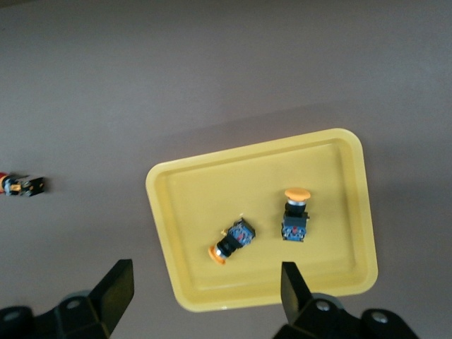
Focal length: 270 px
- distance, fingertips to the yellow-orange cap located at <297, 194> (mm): 275
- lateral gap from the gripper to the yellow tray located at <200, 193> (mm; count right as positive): -33
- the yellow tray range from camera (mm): 459
